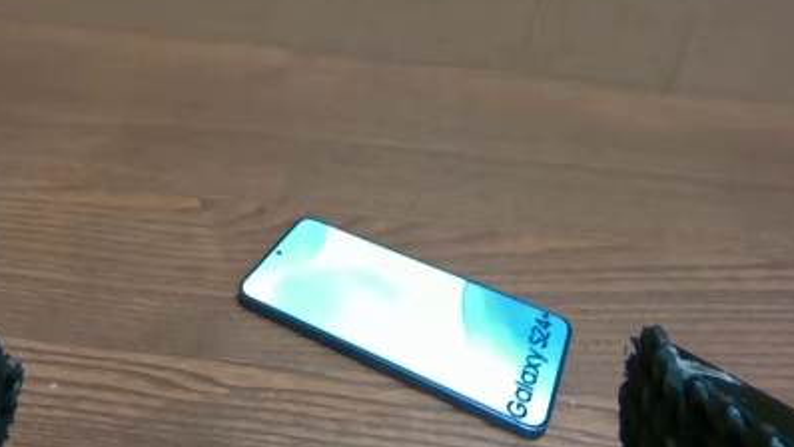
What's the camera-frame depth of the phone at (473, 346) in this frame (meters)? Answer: The camera is 0.311 m from the phone at (473, 346).
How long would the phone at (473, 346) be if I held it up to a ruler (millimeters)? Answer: Somewhere around 157 mm.
